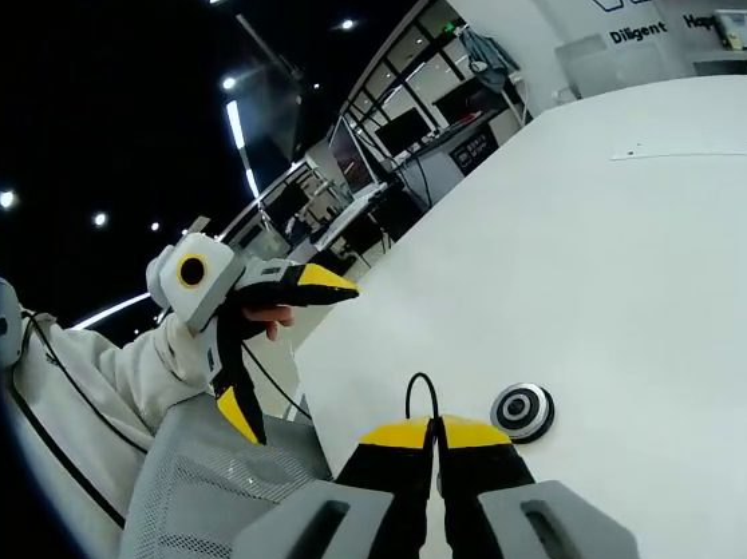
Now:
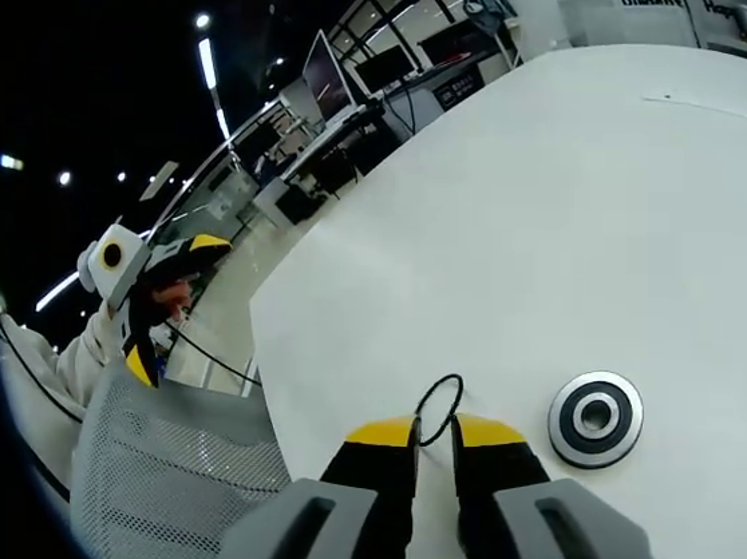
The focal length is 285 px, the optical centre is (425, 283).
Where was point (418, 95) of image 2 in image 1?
[435, 160]
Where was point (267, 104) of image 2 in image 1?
[293, 165]
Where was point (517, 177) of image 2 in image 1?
[499, 251]
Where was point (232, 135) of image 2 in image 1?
[261, 194]
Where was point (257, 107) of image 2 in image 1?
[285, 167]
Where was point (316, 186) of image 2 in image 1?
[345, 247]
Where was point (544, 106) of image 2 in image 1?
[530, 179]
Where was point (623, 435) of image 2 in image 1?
[532, 419]
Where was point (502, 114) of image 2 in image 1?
[498, 189]
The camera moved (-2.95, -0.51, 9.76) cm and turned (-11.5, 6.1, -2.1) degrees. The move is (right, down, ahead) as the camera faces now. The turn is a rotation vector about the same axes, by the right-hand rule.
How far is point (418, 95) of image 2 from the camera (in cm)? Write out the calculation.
Same point in image 1: (435, 160)
Lens distortion: too large to triangulate
Depth ≈ 169.1 cm
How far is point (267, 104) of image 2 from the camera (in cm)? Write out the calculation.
Same point in image 1: (293, 165)
Lens distortion: too large to triangulate
Depth ≈ 396.7 cm
